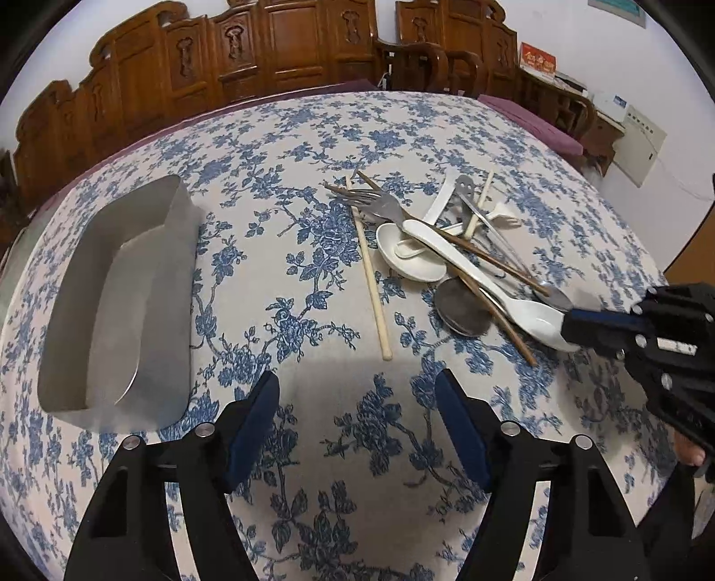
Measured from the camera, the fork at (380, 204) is 202 mm away.
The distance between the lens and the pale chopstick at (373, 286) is 188 mm.
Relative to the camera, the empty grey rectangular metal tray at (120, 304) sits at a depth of 176 mm.
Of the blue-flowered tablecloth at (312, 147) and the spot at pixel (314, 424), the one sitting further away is the blue-flowered tablecloth at (312, 147).
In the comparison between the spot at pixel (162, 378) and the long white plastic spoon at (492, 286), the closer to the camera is the spot at pixel (162, 378).
